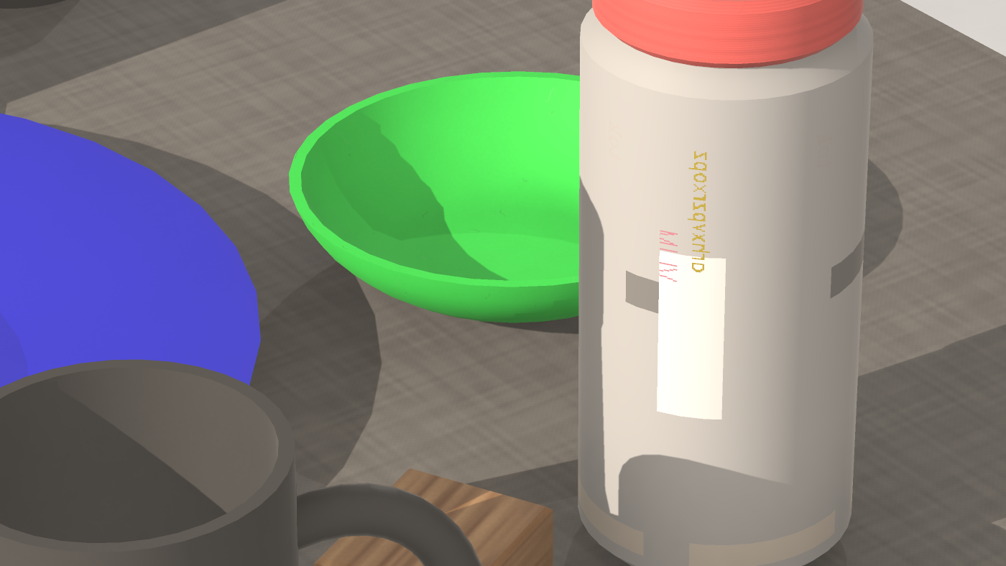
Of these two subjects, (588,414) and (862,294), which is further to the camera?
(862,294)

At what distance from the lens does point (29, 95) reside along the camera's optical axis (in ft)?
3.462

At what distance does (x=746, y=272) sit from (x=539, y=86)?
0.700 feet

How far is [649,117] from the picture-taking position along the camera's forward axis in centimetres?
78.9

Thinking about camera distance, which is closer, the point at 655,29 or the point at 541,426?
the point at 655,29

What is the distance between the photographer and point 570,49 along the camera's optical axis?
3.536ft

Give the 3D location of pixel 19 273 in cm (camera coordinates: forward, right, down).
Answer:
(95.6, -11.9, -0.2)

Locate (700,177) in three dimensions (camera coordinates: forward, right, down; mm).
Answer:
(791, 40, -22)

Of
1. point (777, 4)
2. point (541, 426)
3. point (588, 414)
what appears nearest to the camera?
point (777, 4)

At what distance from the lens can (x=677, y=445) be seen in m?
0.825

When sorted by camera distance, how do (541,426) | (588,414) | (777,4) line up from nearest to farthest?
1. (777,4)
2. (588,414)
3. (541,426)

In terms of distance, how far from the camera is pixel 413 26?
1091 mm

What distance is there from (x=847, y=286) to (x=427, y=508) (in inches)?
5.14

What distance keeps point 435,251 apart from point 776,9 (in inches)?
8.39

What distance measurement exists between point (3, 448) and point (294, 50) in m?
0.352

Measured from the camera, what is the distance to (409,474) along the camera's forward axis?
0.829m

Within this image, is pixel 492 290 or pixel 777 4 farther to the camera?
pixel 492 290

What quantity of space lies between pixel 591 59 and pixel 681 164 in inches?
1.16

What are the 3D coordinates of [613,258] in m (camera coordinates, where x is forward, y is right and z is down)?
(0.813, 0.023, -0.005)

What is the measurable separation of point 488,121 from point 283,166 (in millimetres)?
57

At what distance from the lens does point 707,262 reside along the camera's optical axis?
0.801 m

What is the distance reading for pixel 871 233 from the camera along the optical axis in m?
0.986

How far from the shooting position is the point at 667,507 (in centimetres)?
83.4
